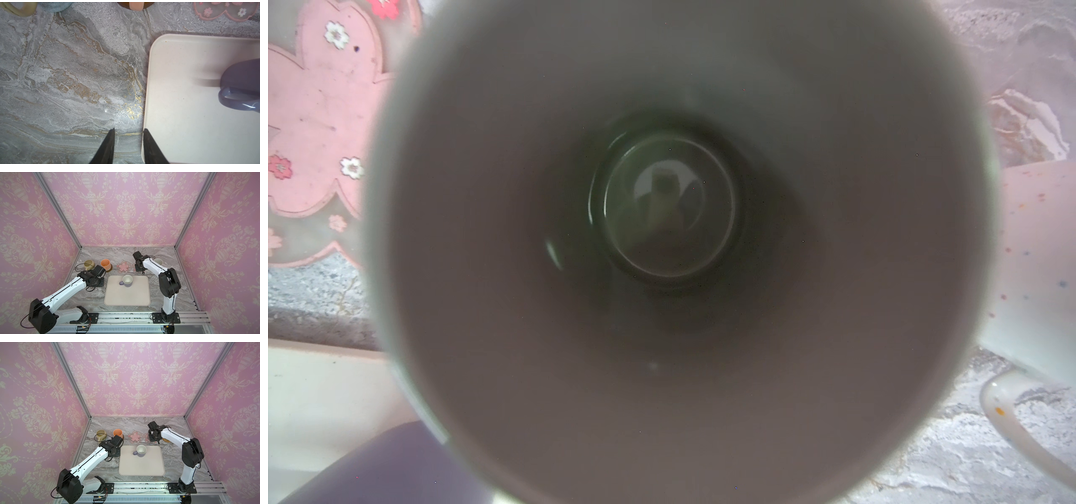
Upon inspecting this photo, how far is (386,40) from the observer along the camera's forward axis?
5.32 inches

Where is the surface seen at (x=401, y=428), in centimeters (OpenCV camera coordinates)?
(-14.7, 9.3, 15.3)

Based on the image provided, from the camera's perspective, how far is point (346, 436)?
0.512 ft

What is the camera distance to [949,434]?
7.74 inches

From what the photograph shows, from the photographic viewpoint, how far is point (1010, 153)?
174mm

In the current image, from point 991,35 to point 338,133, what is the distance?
0.353 metres

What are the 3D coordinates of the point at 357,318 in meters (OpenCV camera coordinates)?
(-0.169, 0.036, 0.151)

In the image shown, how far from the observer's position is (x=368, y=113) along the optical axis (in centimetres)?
13.8

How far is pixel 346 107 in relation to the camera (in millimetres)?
137

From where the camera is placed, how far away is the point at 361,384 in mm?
153

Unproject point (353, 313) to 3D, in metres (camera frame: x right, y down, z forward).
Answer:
(-0.170, 0.034, 0.151)

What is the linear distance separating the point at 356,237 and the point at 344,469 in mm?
102

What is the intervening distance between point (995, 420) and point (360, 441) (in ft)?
1.075

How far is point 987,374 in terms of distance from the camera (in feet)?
0.633

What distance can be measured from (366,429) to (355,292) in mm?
73

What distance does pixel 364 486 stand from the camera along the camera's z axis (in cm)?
12.1
